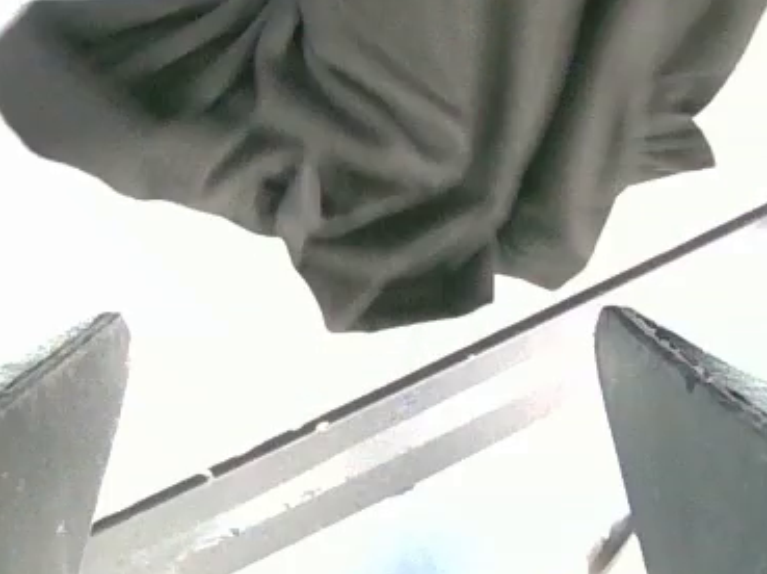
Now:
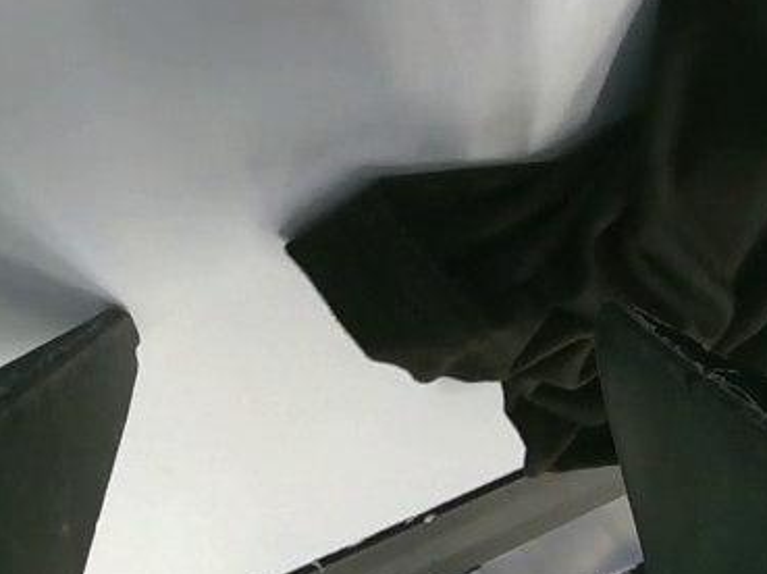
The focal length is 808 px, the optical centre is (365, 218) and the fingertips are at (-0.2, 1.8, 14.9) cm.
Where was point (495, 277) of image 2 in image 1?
[182, 99]
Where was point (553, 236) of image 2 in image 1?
[235, 59]
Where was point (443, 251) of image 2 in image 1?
[123, 74]
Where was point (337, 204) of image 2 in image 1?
[6, 28]
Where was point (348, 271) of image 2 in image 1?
[23, 87]
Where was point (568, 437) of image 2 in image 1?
[366, 293]
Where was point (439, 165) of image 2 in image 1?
out of view
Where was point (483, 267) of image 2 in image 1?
[171, 91]
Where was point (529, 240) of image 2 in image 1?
[212, 63]
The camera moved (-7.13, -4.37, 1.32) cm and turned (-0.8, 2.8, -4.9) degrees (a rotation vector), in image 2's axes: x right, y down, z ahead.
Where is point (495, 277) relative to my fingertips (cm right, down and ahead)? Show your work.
Same point in image 1: (182, 99)
Lens distortion: small
Without the rotation = (182, 99) rotated by (0.8, -2.8, 4.9) degrees = (151, 69)
Shift in x = 151 - 495 = -344 px
Pixels from centre = 151 - 365 = -214 px
Depth = (focal length * move right - pixels from centre * move ahead) / shift = (808 * (-7.13) - (-214) * 1.32) / (-344) = (-5761.04 - (-282.48)) / (-344) = -5478.56 / (-344) = 15.9 cm
Right of the camera = (x - centre x) * depth / focal length = (495 - 365) * 15.9 / 808 = 2.6 cm
Down from the camera = (y - centre y) * depth / focal length = (277 - 218) * 15.9 / 808 = 1.2 cm
Offset = (right, down, depth) - fingertips = (2.6, 1.2, 15.9) - (-0.2, 1.8, 14.9) = (2.8, -0.6, 1.0) cm
Is that point where the fingertips would close? maybe
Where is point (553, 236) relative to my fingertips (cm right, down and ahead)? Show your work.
Same point in image 1: (235, 59)
Lens distortion: small
Without the rotation = (235, 59) rotated by (0.8, -2.8, 4.9) degrees = (209, 33)
Shift in x = 209 - 553 = -344 px
Pixels from centre = 209 - 365 = -156 px
Depth = (focal length * move right - pixels from centre * move ahead) / shift = (808 * (-7.13) - (-156) * 1.32) / (-344) = (-5761.04 - (-205.92)) / (-344) = -5555.12 / (-344) = 16.1 cm
Right of the camera = (x - centre x) * depth / focal length = (553 - 365) * 16.1 / 808 = 3.7 cm
Down from the camera = (y - centre y) * depth / focal length = (236 - 218) * 16.1 / 808 = 0.4 cm
Offset = (right, down, depth) - fingertips = (3.7, 0.4, 16.1) - (-0.2, 1.8, 14.9) = (3.9, -1.4, 1.2) cm
Is that point where the fingertips would close? no
